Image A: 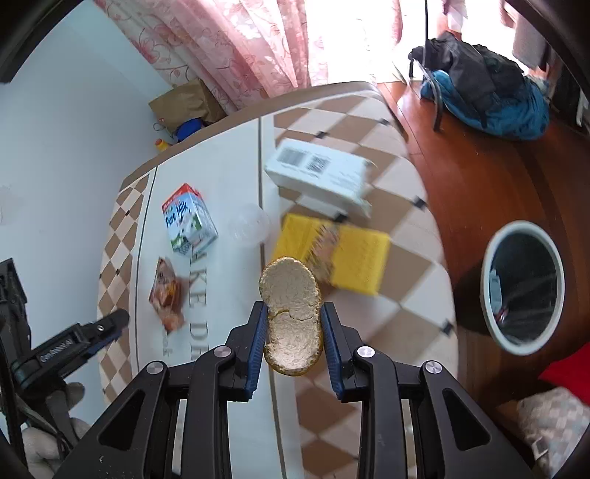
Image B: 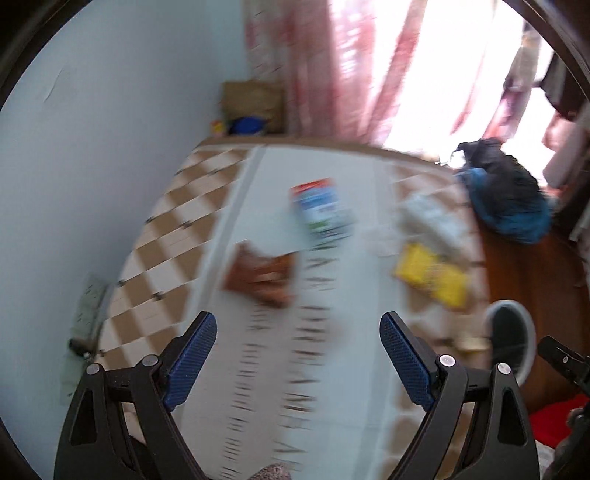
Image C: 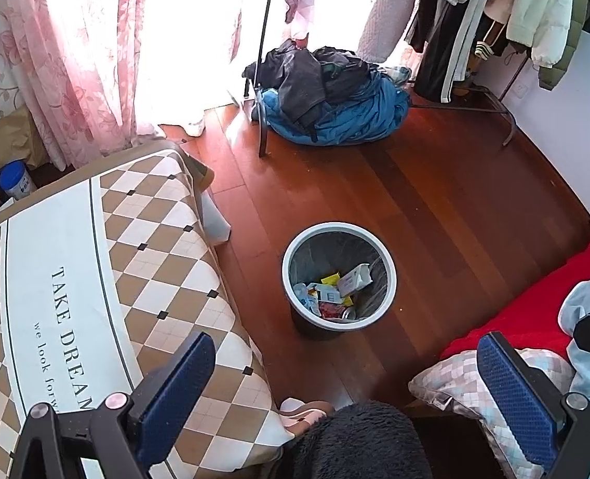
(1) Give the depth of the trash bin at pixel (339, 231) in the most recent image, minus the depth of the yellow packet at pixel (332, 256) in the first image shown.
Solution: 0.536 metres
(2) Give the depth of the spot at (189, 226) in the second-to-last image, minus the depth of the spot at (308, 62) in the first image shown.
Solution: -0.296 metres
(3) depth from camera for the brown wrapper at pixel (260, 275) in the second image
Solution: 0.251 metres
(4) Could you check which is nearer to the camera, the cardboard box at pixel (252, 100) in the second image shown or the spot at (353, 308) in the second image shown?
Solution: The spot at (353, 308) in the second image shown
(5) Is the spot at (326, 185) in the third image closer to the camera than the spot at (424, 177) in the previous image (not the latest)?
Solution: No
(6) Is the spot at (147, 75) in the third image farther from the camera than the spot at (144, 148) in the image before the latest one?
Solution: Yes
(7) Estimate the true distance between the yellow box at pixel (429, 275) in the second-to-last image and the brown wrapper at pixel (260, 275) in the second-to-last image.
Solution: 0.211 metres
